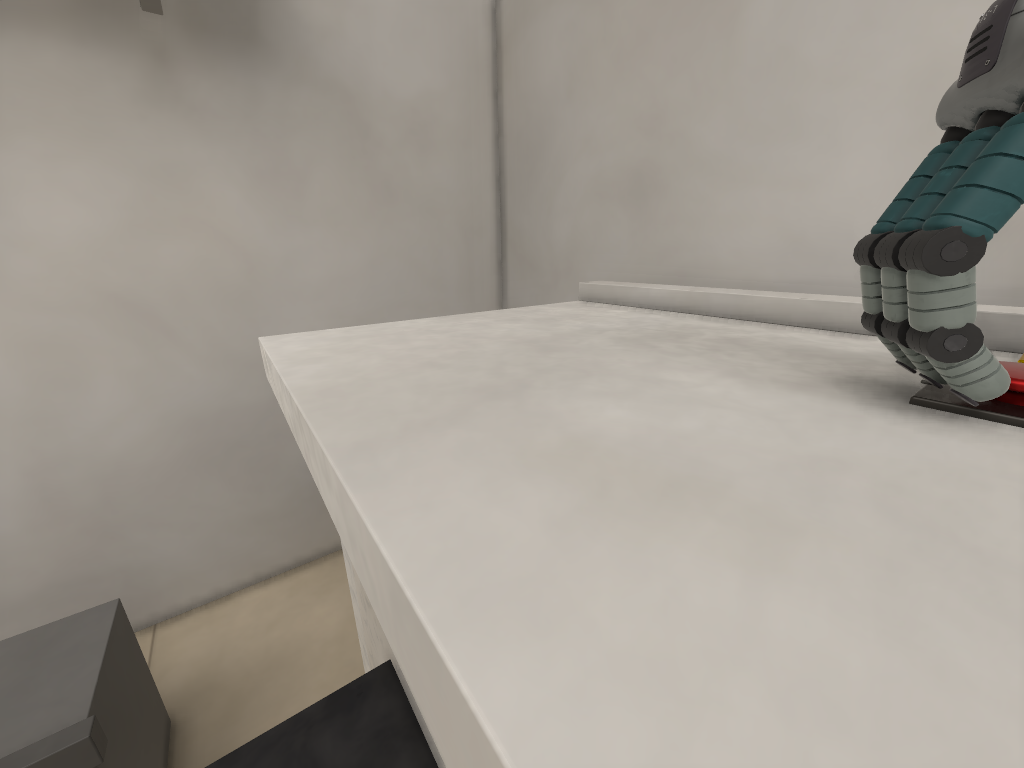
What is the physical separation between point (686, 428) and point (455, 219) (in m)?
1.136

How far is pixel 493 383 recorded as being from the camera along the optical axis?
0.346 metres

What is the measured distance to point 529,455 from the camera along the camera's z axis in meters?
0.224

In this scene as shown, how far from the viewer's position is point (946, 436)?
237 millimetres

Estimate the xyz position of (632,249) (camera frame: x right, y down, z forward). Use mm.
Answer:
(277, -309, 921)

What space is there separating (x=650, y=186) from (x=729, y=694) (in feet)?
3.065

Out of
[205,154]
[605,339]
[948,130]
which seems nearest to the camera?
[948,130]

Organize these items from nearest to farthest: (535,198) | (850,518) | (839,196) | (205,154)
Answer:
(850,518) → (839,196) → (205,154) → (535,198)

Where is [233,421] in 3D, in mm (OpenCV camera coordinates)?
(-702, 95, 1010)

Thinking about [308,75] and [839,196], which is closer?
[839,196]

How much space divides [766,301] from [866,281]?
298mm

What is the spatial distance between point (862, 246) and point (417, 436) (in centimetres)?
36.2

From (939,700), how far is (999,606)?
0.176ft

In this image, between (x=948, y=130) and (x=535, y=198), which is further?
(x=535, y=198)

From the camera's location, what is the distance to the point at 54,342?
79.7cm

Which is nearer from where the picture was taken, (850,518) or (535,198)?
(850,518)

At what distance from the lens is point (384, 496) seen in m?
0.188

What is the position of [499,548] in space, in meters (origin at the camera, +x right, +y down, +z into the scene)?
(-0.005, 0.063, 0.154)

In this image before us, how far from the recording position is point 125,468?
909 millimetres

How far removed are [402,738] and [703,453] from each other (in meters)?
0.398

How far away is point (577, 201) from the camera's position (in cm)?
102.7

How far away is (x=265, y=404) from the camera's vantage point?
3.420ft

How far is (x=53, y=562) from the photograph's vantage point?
34.55 inches
